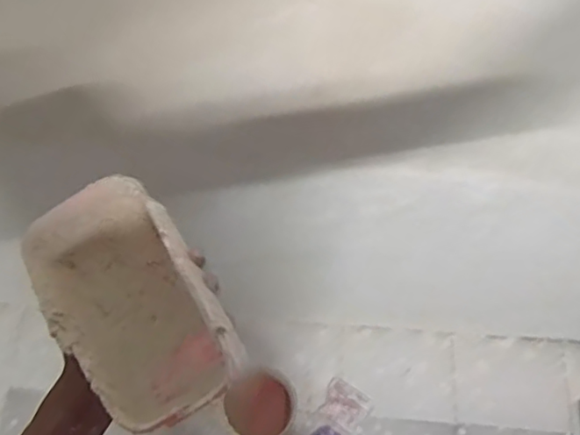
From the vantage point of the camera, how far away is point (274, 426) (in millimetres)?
1442

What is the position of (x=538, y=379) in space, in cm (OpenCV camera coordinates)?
(65.3, 42.7, 166.6)

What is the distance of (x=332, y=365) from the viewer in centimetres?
162.4

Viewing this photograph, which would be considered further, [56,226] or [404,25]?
[404,25]

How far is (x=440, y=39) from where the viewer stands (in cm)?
57.0

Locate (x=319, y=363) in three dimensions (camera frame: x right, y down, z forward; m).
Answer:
(0.077, 0.385, 1.621)

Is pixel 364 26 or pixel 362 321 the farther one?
pixel 362 321

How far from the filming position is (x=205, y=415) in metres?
1.522

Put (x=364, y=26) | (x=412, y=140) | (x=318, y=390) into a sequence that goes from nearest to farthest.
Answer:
(x=364, y=26) < (x=412, y=140) < (x=318, y=390)

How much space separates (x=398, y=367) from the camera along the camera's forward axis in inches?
64.33

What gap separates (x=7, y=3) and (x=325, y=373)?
4.197ft

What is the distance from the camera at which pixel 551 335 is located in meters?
1.683

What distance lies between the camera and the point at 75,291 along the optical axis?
501 mm

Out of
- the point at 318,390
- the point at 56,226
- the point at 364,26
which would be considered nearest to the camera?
the point at 56,226

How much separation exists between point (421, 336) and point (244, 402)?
1.701 ft

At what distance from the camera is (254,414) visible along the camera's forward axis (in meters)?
1.439

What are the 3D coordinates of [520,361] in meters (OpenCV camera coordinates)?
(0.611, 0.383, 1.673)

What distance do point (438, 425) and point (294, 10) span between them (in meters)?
1.358

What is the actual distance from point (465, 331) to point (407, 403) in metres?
0.249

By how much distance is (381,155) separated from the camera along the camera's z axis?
766mm

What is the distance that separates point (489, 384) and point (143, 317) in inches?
53.43

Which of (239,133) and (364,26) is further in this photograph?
(239,133)

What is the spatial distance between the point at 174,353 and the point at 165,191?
1.366 ft
